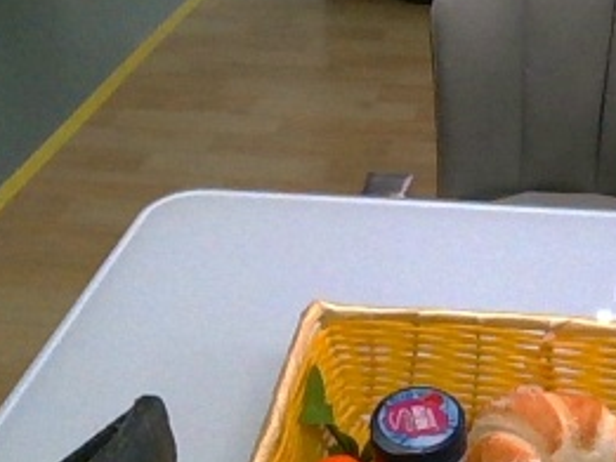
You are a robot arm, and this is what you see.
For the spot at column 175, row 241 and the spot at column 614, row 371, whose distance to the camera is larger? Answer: spot at column 175, row 241
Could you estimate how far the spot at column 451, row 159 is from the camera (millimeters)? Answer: 1162
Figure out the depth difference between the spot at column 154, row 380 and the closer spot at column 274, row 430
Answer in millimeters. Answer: 169
